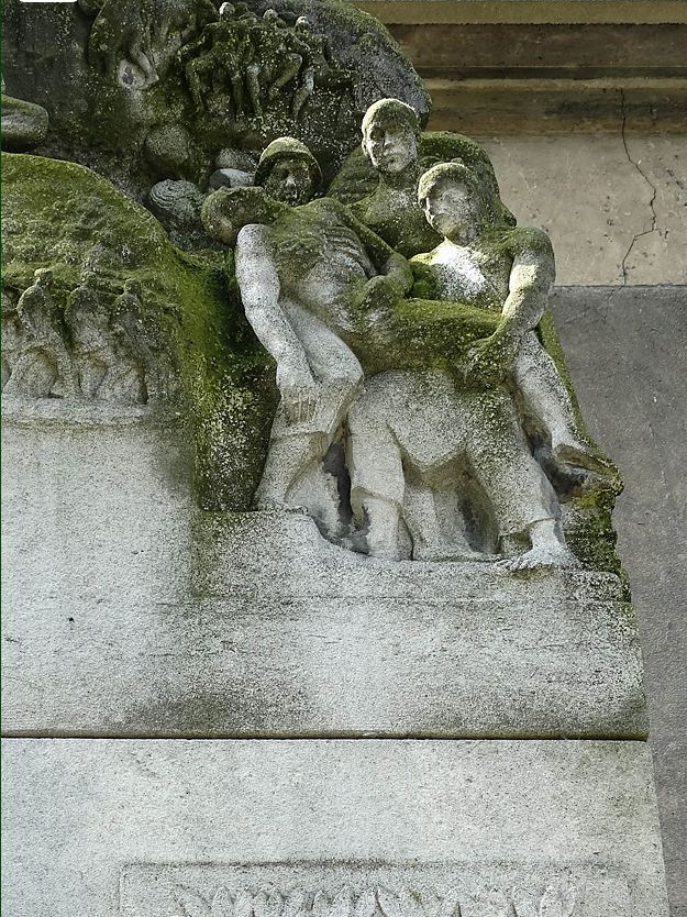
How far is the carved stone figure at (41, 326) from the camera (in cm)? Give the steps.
Endpoints: (40, 270), (42, 399)
Physical size ≈ 33.8 cm
Size in pixels = √((42 - 40)² + (399 - 270)²) = 129 px
Focal length ≈ 2940 px
Depth = focal length × physical size / size in pixels = 2940 × 33.8 / 129 = 770.3 cm
